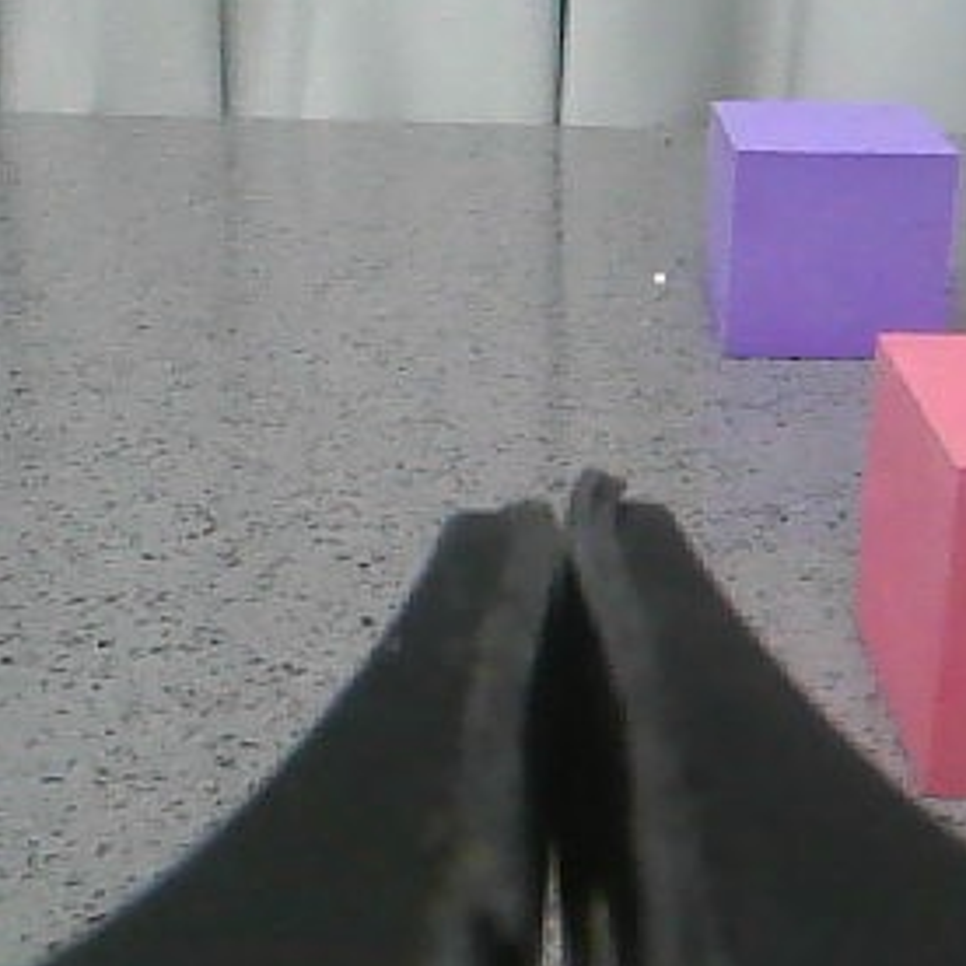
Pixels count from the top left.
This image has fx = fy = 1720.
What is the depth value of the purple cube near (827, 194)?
46.3 centimeters

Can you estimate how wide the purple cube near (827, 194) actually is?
6.6 centimeters

